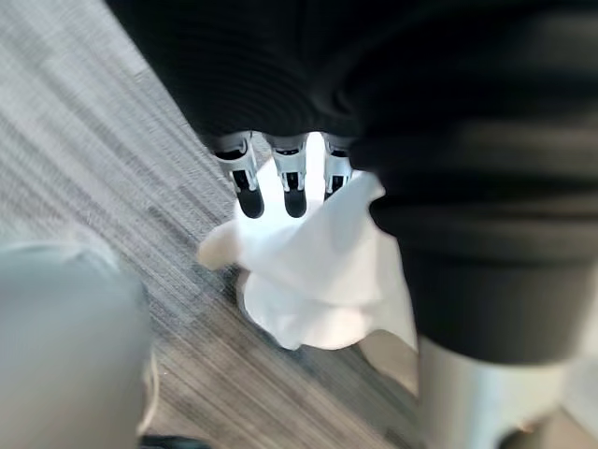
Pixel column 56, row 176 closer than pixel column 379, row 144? no
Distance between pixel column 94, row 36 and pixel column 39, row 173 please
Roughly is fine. about 26 cm
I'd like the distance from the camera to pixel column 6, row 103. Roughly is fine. about 45 cm
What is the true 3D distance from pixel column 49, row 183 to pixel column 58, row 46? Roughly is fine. about 23 cm
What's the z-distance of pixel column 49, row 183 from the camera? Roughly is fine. about 46 cm
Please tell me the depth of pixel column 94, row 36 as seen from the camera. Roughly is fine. about 49 cm
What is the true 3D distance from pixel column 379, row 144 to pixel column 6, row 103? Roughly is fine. about 66 cm
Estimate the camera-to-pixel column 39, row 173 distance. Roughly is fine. about 46 cm
